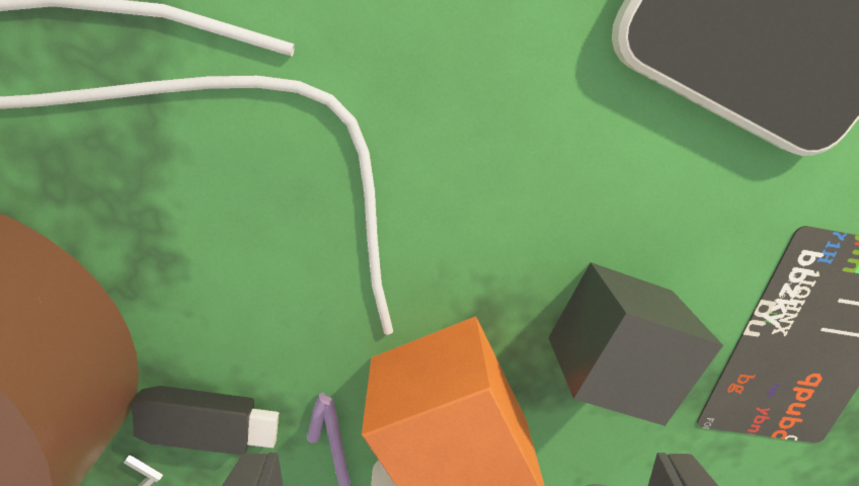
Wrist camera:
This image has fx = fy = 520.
[INFO] hand-frame displacement to the cube near column 630, row 345: Right 4.8cm, up 1.1cm, forward 3.3cm.
[INFO] remaining fingertip advance to the card: 6.5cm.
[INFO] end effector to the plug axial: 5.1cm.
[INFO] gripper advance to level with the block near column 448, row 414: 2.5cm.
[INFO] the plug horizontal side vs hand: Left.
[INFO] gripper tip distance to point column 754, row 30: 13.4cm.
[INFO] point column 594, row 274 in-plane gripper correction: Right 4.4cm, up 2.0cm.
[INFO] end effector lateral offset to the block near column 448, row 414: Left 0.3cm.
